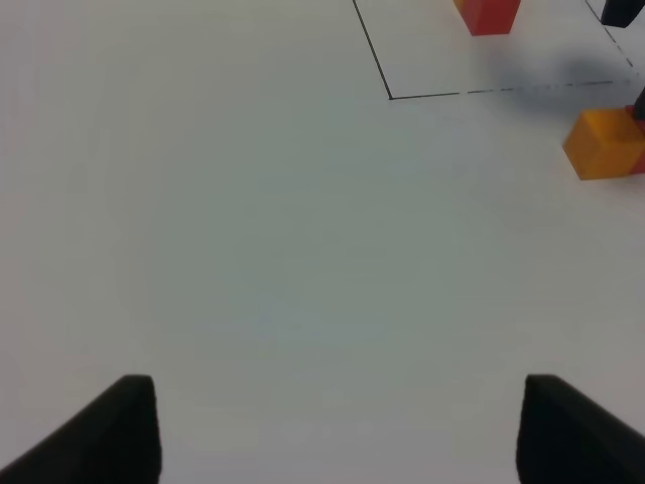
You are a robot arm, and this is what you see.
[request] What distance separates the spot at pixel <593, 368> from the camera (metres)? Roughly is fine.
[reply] Approximately 0.37 m
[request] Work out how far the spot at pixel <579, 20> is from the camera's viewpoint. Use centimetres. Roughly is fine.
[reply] Approximately 59 cm
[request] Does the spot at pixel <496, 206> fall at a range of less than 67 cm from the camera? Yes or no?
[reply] Yes
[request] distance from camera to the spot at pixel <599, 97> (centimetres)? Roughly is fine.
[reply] Approximately 53 cm
